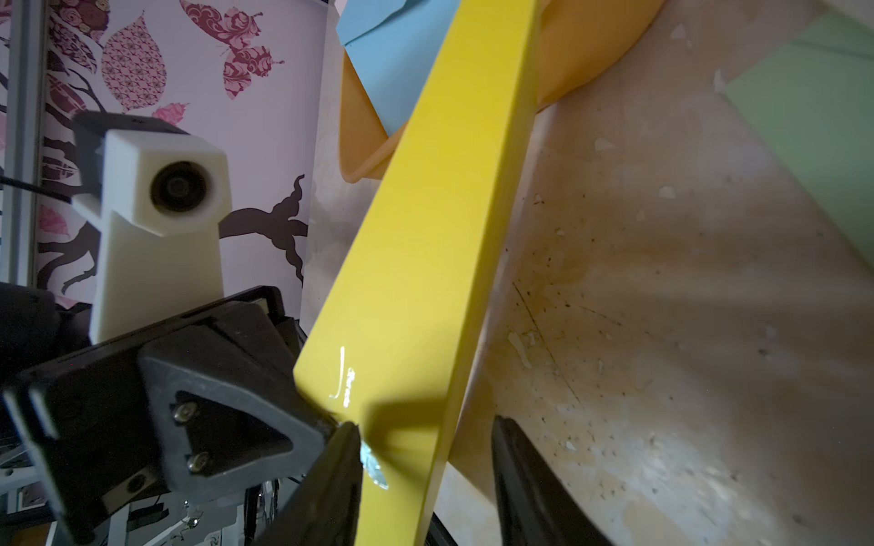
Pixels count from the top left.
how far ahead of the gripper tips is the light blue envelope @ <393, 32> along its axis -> 0.195 m.
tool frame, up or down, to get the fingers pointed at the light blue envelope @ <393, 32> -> Up.
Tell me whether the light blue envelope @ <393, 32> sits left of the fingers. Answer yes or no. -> Yes.
